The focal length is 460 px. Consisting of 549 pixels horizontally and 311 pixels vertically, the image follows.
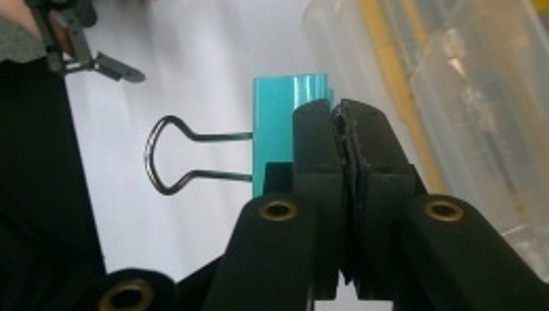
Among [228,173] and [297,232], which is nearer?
[297,232]

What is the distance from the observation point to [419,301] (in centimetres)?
7.2

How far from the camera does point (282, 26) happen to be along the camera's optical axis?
1.536 ft

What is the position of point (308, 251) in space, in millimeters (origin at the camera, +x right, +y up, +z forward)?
(5, -13, 65)

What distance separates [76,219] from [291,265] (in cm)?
53.1

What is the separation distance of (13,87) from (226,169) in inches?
11.53

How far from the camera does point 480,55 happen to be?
0.204 meters

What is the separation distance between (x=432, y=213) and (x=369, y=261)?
0.017m

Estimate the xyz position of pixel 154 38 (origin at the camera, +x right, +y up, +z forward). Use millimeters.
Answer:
(-123, 121, 474)

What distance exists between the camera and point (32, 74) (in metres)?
0.558

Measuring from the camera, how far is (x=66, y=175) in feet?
1.743

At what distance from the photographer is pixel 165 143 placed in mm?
459

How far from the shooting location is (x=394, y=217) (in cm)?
8.1

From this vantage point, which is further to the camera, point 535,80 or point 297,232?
point 535,80

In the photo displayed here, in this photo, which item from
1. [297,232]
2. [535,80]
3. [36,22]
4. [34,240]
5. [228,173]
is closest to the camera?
[297,232]

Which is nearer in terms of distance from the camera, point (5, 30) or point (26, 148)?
point (26, 148)

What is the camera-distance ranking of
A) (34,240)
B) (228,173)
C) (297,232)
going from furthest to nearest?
(34,240) > (228,173) > (297,232)

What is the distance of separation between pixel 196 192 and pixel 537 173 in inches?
12.67

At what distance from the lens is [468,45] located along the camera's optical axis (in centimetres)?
21.3

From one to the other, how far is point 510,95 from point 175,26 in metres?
0.365

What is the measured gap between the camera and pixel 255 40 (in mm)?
468

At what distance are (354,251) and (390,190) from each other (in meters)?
0.015

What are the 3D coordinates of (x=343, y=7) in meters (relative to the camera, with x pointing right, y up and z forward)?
(0.026, 0.055, 0.165)
